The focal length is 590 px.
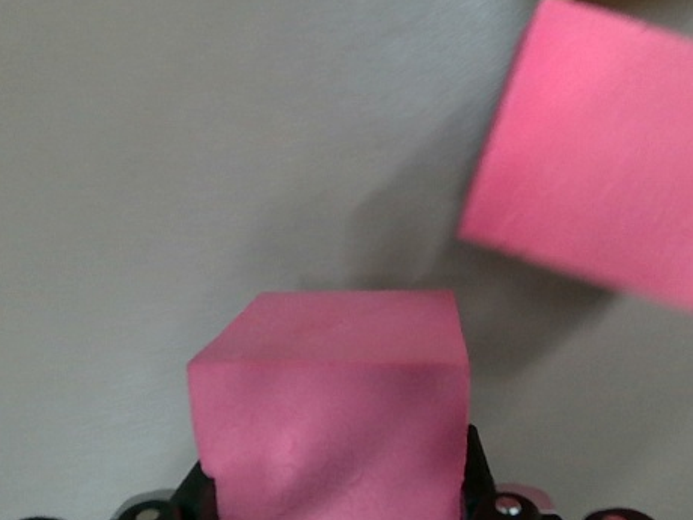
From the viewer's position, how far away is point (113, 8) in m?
0.21

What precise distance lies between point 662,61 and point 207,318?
176 mm

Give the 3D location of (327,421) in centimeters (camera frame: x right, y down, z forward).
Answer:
(-0.4, 3.3, 12.1)

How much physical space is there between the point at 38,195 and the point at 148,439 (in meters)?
0.11

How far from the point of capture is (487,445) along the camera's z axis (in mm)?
220

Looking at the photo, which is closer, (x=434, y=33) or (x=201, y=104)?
(x=434, y=33)

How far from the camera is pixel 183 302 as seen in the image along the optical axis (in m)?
0.23

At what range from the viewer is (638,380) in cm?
20.3

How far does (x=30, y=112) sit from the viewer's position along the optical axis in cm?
22.4

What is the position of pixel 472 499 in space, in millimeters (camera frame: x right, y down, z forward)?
(26, 50, 121)

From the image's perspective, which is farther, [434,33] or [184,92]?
[184,92]

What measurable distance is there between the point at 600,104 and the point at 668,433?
5.38 inches

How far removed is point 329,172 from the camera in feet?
0.68

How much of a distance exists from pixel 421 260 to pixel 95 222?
4.93 inches

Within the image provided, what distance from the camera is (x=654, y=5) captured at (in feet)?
0.57

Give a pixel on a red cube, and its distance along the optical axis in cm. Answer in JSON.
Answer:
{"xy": [329, 442], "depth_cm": 12.3}

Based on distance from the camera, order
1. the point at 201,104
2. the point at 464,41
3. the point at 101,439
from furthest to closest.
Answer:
the point at 101,439, the point at 201,104, the point at 464,41

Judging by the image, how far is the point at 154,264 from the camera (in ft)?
0.75
